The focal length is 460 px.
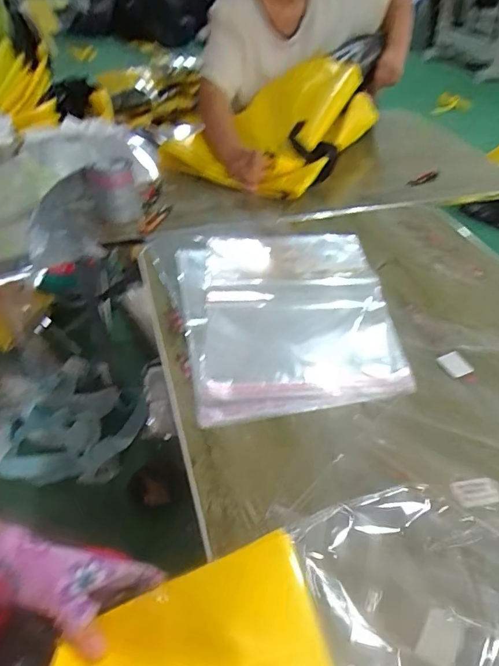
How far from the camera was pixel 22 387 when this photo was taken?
122.2cm

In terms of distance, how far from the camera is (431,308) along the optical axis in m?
0.70

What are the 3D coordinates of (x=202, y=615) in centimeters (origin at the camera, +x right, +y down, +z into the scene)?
(-3.5, 21.5, 33.0)

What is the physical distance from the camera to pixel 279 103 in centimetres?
112.7

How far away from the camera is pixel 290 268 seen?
764mm

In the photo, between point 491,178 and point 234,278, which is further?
point 491,178

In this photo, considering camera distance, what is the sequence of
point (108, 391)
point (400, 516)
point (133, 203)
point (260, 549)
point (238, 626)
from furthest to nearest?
point (108, 391) > point (133, 203) > point (400, 516) > point (260, 549) > point (238, 626)

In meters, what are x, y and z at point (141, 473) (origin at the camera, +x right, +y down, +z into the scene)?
(-0.233, 0.310, 0.996)

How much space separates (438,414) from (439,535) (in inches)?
6.52

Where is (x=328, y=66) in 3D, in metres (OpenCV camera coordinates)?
(0.196, -0.635, 1.163)

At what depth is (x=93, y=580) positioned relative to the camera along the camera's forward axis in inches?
14.68

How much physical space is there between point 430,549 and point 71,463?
0.84 m

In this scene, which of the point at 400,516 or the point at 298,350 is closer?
the point at 400,516

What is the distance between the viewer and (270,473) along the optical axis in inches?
18.56

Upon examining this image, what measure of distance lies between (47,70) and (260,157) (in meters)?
1.07

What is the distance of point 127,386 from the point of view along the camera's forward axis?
45.30 inches

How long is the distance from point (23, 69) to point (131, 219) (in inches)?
37.37

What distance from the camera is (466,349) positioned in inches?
24.40

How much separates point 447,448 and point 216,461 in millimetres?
257

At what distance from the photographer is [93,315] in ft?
4.46

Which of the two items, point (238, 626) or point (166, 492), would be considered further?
point (166, 492)

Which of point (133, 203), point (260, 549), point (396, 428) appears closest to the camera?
point (260, 549)

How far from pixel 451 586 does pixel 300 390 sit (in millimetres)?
273
